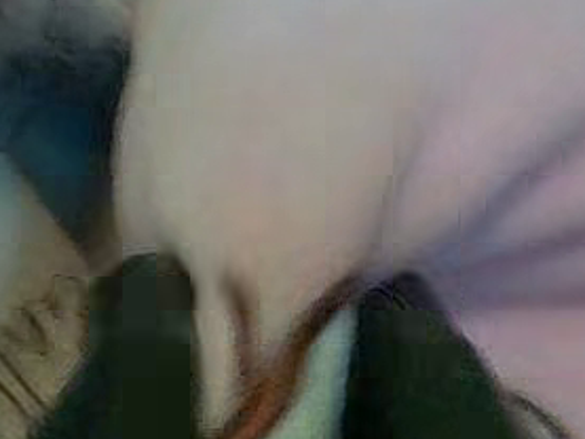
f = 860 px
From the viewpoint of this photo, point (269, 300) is 3.0in away.
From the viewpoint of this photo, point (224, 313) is 3.0in away.
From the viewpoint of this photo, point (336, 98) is 3.3in away.
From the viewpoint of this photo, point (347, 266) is 3.1in away.
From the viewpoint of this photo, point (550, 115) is 3.6in away.
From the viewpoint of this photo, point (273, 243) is 3.1in away.
